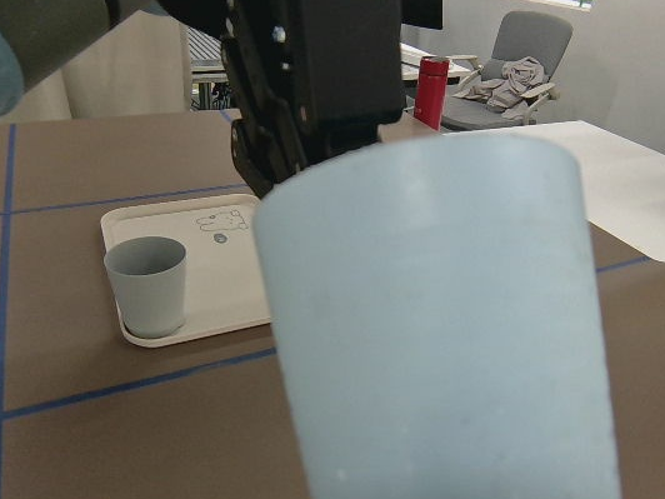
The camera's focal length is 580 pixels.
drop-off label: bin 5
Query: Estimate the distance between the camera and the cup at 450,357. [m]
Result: 0.12 meters
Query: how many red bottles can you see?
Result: There is one red bottle.
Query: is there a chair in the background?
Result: Yes, a gray one.
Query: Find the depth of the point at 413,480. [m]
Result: 0.12 meters
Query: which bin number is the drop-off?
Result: The drop-off is bin 5.
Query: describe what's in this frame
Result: A black gripper is over a brown table marked with blue lines, with a large pale blue cup-like object up close, a gray cup on a cream tray, and a red bottle and an office chair in the background.
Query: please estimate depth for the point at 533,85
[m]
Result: 2.80 meters
